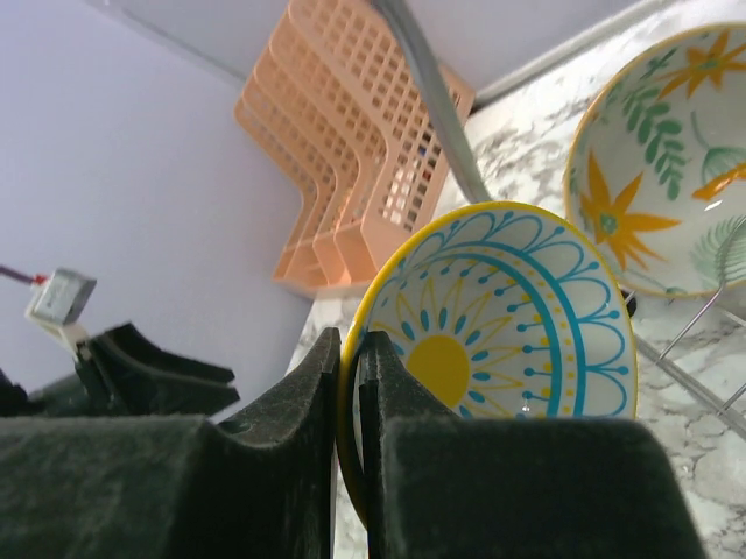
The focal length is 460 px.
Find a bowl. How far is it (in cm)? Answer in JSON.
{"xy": [656, 171], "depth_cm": 24.5}
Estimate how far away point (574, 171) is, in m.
0.219
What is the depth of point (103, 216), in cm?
73.3
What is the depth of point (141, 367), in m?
0.369
